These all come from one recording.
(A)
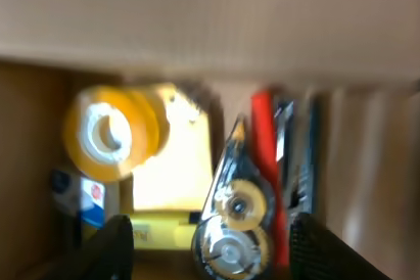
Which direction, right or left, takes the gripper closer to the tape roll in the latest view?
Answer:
Left
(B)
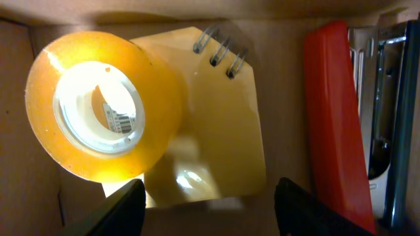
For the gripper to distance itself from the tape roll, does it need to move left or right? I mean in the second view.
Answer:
Right
